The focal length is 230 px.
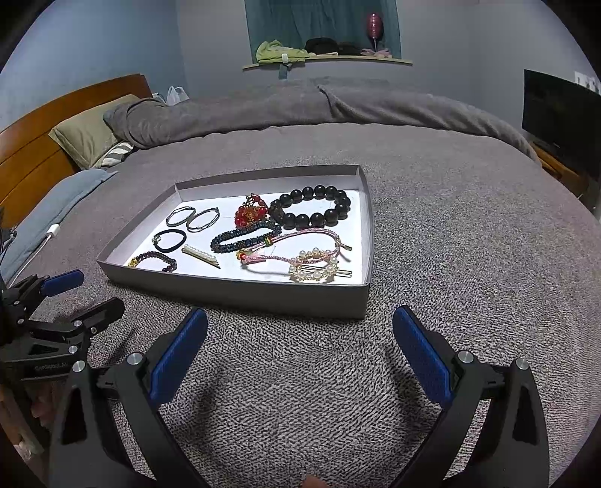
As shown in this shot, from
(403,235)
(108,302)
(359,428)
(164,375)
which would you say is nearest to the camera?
(164,375)

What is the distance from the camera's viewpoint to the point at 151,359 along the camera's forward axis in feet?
0.211

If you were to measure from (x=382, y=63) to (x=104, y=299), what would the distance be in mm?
2460

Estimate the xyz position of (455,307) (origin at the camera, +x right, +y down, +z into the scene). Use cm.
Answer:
(11.5, 4.5, 13.6)

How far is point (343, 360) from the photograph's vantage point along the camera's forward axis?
126 millimetres

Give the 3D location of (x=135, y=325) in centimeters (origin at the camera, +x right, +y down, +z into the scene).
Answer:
(-14.5, 7.1, 16.1)

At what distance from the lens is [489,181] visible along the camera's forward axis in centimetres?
28.0

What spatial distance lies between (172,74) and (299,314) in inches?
99.17

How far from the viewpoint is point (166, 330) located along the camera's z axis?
0.155 m

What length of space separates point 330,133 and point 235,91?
36.03 inches

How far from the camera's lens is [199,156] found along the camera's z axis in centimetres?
54.9

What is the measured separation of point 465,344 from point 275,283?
132 millimetres

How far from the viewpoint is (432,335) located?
79 millimetres

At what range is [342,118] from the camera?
61.9 centimetres

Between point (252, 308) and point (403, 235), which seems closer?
point (252, 308)

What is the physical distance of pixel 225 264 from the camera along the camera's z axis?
0.213m

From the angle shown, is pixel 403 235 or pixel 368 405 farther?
pixel 403 235

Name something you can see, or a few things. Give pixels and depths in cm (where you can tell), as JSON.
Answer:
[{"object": "shallow grey tray", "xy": [240, 291], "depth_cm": 15.1}, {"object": "dark red bead bracelet", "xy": [154, 260]}, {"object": "pearl oval clip", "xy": [316, 268], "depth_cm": 19.0}, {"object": "blue beaded bracelet", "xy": [244, 237]}, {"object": "black bead bracelet", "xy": [314, 207]}, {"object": "pink cord bracelet", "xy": [297, 244]}]
